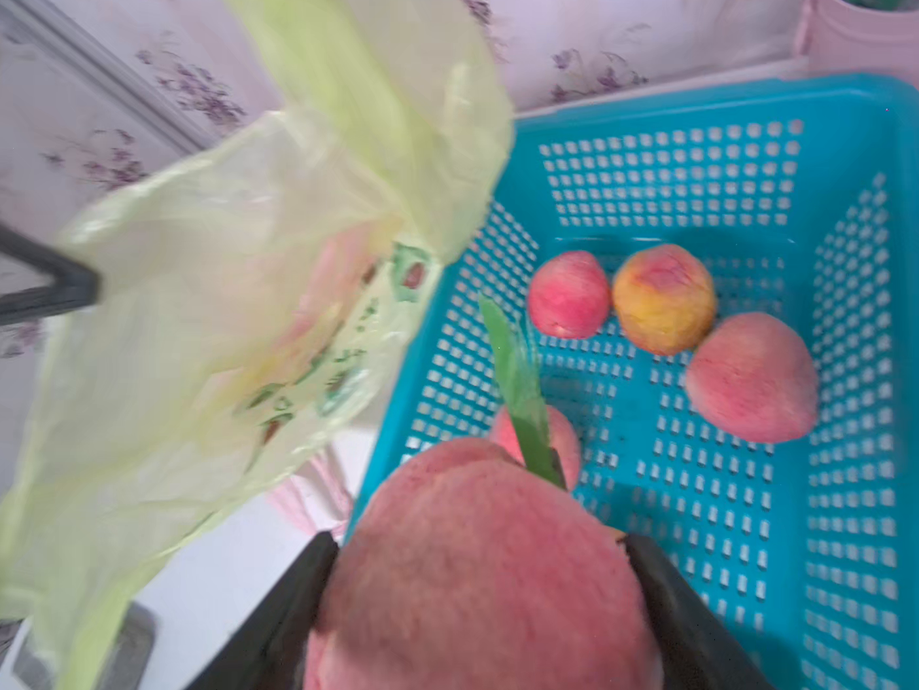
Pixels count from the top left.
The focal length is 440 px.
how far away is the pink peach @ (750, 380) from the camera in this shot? 240 millimetres
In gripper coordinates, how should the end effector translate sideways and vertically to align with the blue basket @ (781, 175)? 196 millimetres right, 32 millimetres up
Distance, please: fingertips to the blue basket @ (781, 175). 306 millimetres
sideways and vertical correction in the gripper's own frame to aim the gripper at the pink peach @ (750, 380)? 147 millimetres right, 52 millimetres down
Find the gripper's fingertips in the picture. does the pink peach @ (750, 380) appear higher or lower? higher
